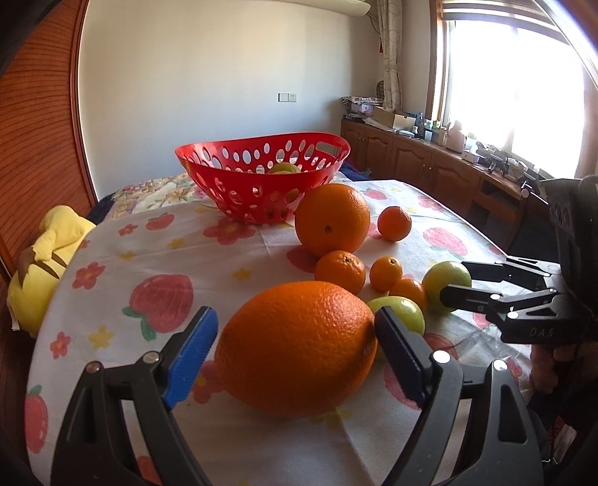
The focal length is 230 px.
Measured from the camera, the farther of pixel column 247, row 403 and pixel column 274, row 76 is pixel column 274, row 76.
Along the camera's viewing axis, pixel column 207, row 385 is 13.3 cm out.
The straight-line distance between pixel column 453, row 163 and pixel column 382, row 322 is 145.7 cm.
The estimated depth of pixel column 363, row 344 from the camera is 9.9 cm.
The actual distance between pixel column 247, row 403 and pixel column 363, row 344 is close to 6.5 cm.
The z-distance from the camera to pixel column 281, row 296 is 11.1 cm.
The range from the camera to pixel column 453, row 163 is 109.0 cm.
